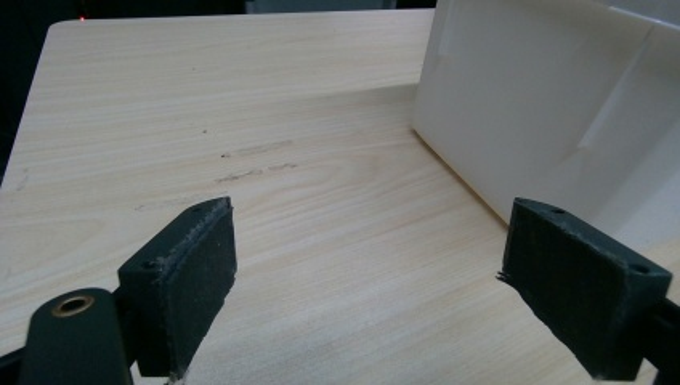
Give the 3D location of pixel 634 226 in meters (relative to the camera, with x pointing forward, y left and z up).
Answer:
(0.165, -0.141, -0.016)

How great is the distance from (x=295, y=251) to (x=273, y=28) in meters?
0.347

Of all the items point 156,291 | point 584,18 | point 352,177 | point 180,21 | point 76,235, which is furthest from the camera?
point 180,21

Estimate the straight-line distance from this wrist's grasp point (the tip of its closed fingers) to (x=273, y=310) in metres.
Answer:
0.077

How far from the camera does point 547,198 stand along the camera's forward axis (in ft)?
0.599

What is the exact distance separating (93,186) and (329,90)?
20.1cm

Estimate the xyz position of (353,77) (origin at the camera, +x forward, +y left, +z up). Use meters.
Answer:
(0.347, -0.013, 0.115)

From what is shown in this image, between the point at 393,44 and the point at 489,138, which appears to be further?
the point at 393,44

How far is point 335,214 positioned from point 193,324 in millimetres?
136

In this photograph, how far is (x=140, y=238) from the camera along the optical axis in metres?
0.183

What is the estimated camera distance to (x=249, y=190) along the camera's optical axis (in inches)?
8.53

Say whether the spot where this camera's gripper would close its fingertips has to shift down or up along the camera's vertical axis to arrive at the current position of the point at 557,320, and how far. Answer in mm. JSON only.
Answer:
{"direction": "down", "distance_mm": 22}

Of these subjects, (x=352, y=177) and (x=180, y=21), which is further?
(x=180, y=21)

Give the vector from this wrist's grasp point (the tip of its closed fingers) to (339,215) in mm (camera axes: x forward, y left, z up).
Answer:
(94, 10, -6)

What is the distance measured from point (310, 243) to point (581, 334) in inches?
5.31

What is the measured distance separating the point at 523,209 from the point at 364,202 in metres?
0.131

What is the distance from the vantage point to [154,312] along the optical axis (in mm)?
66

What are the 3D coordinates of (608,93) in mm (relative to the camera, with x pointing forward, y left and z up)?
(146, -113, 42)

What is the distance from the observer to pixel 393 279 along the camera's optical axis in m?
0.178

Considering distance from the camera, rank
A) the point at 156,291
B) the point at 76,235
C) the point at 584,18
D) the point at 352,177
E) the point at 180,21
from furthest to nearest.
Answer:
the point at 180,21 → the point at 352,177 → the point at 76,235 → the point at 584,18 → the point at 156,291

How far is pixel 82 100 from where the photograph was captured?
0.901 ft

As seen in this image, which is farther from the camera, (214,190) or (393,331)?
(214,190)

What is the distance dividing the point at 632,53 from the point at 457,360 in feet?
0.468

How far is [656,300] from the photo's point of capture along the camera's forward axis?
6.5 cm

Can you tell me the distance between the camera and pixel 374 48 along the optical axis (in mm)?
411

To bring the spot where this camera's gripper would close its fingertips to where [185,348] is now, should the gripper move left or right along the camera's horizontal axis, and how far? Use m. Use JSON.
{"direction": "left", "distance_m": 0.042}

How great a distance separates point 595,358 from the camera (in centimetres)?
7.1
